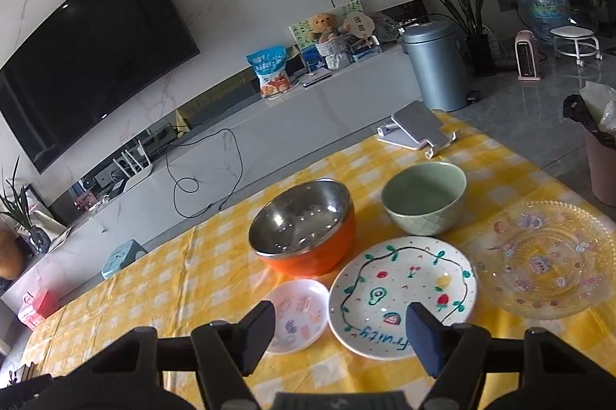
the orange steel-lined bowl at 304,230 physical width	0.12 m
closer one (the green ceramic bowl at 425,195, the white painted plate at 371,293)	The white painted plate
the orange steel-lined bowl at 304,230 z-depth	0.42 m
